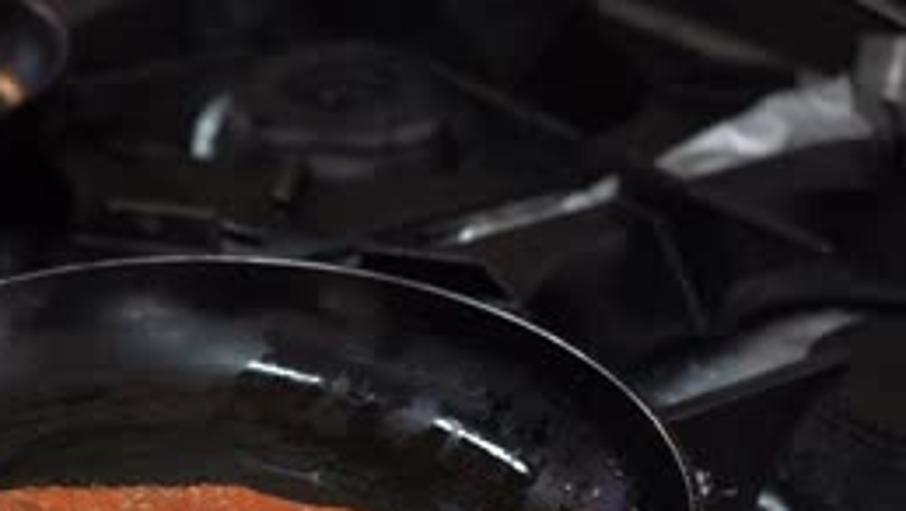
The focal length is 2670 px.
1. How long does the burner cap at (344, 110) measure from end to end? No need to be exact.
10 cm.
